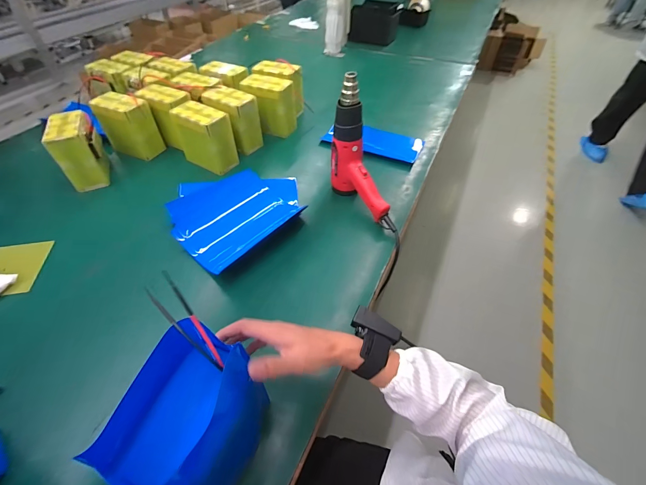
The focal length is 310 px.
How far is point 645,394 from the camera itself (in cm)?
152.7

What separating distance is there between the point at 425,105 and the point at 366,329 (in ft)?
2.87

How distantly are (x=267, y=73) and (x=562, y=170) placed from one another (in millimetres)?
2324

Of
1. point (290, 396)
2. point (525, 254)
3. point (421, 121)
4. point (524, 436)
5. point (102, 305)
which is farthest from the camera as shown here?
point (525, 254)

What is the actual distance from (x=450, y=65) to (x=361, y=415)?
4.614ft

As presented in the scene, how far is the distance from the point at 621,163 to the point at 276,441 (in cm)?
246.6

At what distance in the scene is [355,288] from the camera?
0.61m

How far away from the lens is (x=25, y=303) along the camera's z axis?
59.1 cm

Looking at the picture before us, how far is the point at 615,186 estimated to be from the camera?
1.87m

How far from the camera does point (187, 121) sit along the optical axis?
761mm

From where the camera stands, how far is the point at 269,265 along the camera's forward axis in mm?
632

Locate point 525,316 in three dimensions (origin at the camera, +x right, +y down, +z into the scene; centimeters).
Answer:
(90.3, 32.9, 140.3)

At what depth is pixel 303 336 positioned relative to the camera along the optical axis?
38.4cm

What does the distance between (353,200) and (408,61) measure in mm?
1017

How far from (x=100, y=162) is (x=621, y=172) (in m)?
2.56

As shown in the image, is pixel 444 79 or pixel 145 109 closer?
pixel 145 109

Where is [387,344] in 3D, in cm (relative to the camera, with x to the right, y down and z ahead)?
(8.2, 12.8, 39.6)

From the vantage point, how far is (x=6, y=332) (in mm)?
570

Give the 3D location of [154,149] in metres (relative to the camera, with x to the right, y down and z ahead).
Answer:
(-0.477, -0.263, 0.891)

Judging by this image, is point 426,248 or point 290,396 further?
point 426,248

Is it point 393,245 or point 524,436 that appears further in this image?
point 393,245

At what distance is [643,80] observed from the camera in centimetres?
173.7

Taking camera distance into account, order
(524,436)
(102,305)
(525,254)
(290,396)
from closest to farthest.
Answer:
(524,436) → (290,396) → (102,305) → (525,254)
